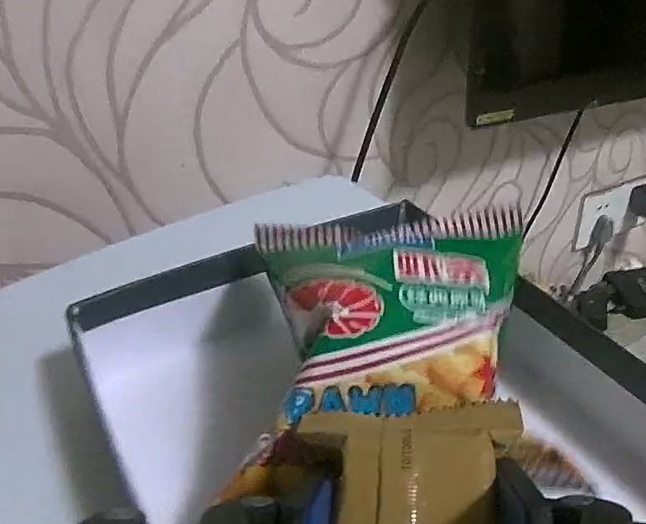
depth of the green prawn-cracker bag near (402, 311)
No need to be exact. 18 cm
Check: the brown packet near (410, 521) nearer than 7 cm to camera? Reply YES or NO. NO
From the camera's point of view, is point (546, 304) more than 56 cm away? Reply YES or NO. NO
Which object lies further away from the lens, point (312, 430) or point (255, 131)? point (255, 131)
Is point (141, 387) more distant from the camera than 45 cm? Reply YES or NO. NO
Measure the straight-line distance from the green prawn-cracker bag near (402, 311) to the brown packet near (410, 521). No need to be exact. 7 cm
Need depth of point (50, 58) from the camera. No need to be exact. 41 cm
